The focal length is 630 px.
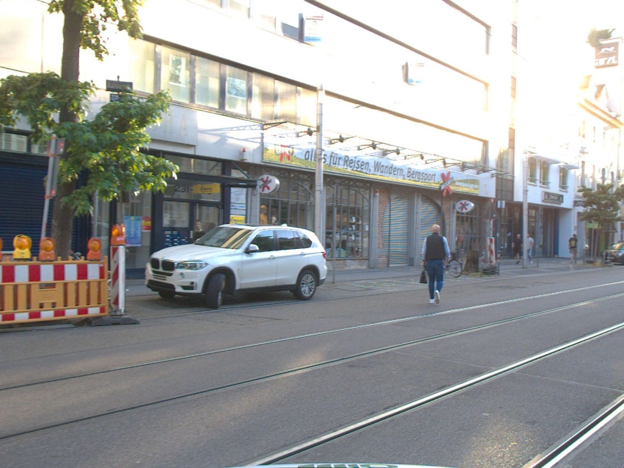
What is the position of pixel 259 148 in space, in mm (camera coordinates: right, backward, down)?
(-1768, -21281, -2753)

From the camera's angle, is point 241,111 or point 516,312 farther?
point 241,111

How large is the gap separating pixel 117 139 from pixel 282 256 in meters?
5.11

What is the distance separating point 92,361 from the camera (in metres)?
7.89

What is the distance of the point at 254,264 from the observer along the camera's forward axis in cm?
1416

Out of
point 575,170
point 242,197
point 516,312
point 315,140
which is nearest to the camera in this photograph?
point 516,312

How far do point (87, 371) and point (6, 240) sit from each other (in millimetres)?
9610

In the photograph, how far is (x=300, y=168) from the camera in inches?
900

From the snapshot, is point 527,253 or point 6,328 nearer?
point 6,328

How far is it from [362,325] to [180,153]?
9551 mm

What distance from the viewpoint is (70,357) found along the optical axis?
8.23m

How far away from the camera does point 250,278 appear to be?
555 inches

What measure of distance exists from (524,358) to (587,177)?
154ft

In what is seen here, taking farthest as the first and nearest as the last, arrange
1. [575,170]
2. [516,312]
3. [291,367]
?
[575,170]
[516,312]
[291,367]

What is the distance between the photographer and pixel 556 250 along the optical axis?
47.8 meters

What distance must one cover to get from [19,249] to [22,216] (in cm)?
81

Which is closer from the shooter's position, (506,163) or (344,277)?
(344,277)

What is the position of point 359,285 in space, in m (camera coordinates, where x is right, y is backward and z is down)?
(1.57, -20.83, 1.62)

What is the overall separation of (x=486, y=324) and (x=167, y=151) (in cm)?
1066

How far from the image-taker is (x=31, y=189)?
1578 cm

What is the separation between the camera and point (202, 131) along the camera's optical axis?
63.4 ft

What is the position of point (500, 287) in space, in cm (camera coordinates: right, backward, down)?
(639, -2132, 173)

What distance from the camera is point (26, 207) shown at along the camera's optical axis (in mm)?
15709
